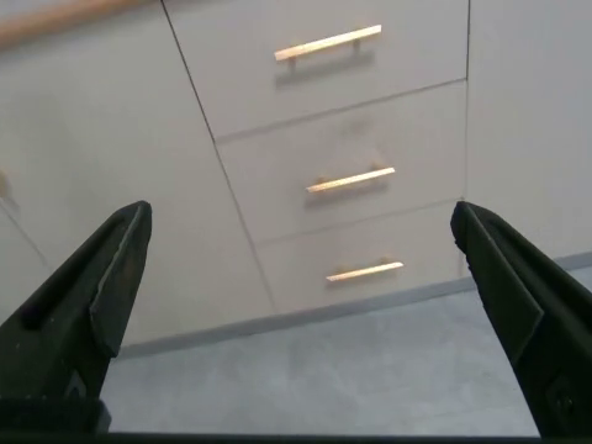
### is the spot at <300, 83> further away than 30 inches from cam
No.

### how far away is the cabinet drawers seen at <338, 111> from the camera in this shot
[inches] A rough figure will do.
About 26 inches.

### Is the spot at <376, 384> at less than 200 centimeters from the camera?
Yes.

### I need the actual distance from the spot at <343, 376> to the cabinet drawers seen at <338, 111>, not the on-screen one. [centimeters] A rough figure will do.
Estimated: 55 centimeters.

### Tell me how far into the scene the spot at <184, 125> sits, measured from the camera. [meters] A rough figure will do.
Roughly 0.63 meters.

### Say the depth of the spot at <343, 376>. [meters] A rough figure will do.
0.87 meters from the camera.

